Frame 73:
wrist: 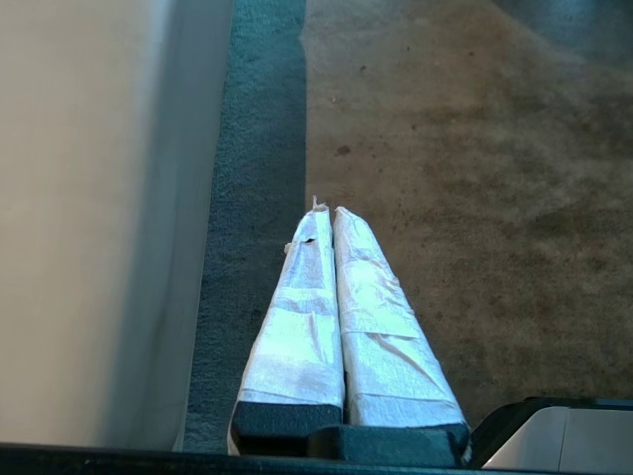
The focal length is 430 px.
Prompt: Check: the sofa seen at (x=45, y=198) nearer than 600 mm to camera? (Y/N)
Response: Y

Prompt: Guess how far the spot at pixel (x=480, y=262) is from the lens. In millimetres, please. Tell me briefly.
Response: 719 mm, roughly.

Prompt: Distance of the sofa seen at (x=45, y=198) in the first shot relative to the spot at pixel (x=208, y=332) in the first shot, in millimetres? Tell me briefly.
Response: Approximately 437 mm.

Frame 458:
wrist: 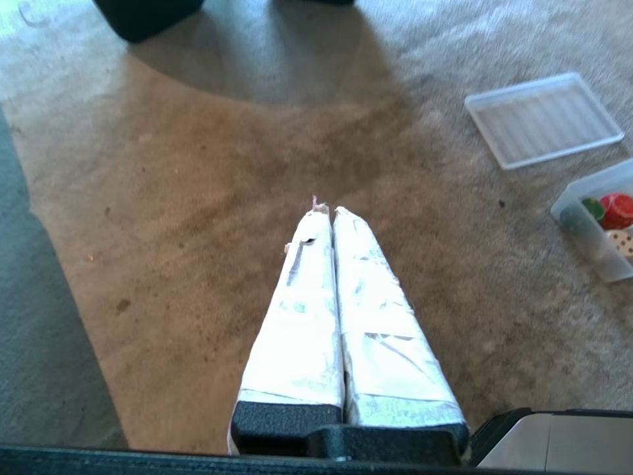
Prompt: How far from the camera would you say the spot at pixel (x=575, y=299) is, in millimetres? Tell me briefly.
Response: About 749 mm from the camera.

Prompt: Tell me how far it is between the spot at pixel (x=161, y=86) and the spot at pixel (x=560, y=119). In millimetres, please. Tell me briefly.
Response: Close to 841 mm.

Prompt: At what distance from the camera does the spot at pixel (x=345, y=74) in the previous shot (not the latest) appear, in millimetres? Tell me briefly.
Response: I'd say 841 mm.

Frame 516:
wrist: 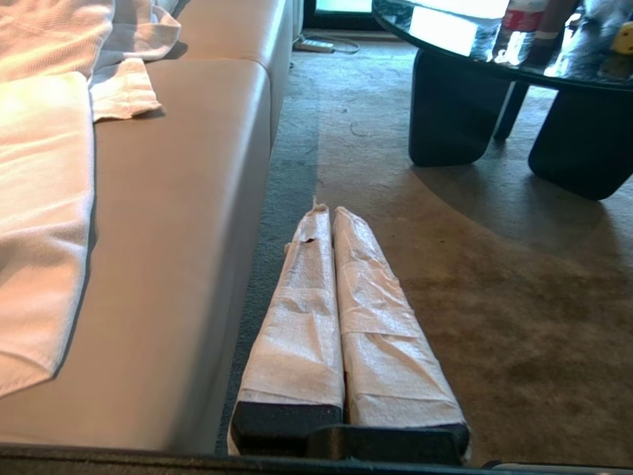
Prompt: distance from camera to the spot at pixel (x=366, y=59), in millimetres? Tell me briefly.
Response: Roughly 2028 mm.

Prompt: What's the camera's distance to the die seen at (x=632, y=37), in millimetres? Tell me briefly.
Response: It's 890 mm away.

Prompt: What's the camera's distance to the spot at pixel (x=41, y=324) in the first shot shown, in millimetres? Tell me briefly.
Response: Approximately 239 mm.

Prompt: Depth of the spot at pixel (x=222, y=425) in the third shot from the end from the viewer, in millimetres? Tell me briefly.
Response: I'd estimate 612 mm.

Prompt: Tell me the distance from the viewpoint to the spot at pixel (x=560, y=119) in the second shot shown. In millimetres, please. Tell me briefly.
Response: That's 912 mm.

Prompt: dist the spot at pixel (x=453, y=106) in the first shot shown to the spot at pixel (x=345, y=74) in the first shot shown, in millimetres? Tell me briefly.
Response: It comes to 216 mm.

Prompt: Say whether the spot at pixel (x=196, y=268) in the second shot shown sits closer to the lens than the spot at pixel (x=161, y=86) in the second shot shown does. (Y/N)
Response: Y

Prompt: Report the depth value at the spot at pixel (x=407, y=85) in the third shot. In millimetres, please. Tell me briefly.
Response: Approximately 1807 mm.

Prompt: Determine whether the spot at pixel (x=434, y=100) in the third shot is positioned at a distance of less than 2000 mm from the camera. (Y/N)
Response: Y

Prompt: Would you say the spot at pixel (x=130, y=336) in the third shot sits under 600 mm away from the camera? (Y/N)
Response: Y

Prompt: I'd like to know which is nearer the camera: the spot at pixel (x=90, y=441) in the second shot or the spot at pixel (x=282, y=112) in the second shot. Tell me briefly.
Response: Going with the spot at pixel (x=90, y=441) in the second shot.

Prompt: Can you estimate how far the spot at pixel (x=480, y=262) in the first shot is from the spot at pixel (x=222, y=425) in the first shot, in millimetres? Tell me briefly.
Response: 481 mm or so.

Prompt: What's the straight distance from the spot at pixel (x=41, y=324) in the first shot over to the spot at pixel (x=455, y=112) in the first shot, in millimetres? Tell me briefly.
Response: Roughly 771 mm.

